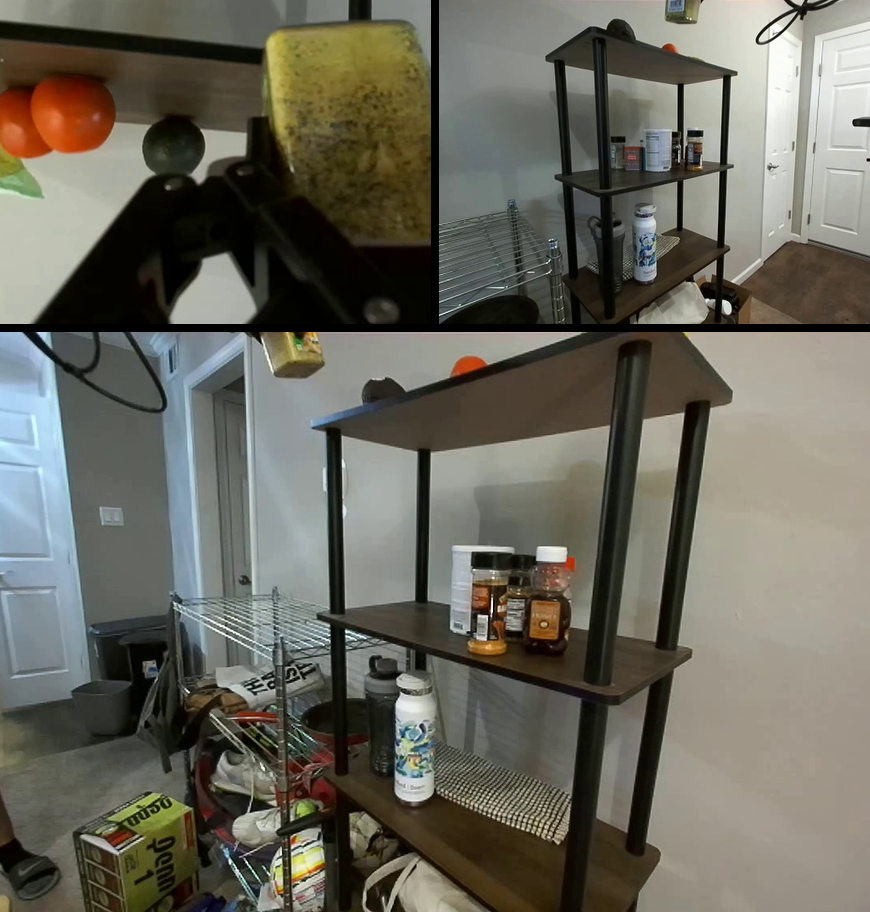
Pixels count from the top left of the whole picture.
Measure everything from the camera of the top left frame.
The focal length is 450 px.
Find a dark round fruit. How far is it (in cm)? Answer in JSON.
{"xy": [174, 146], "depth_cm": 46.6}
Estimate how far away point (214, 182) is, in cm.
12.6
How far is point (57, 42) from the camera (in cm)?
26.8
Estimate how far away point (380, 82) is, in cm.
14.8
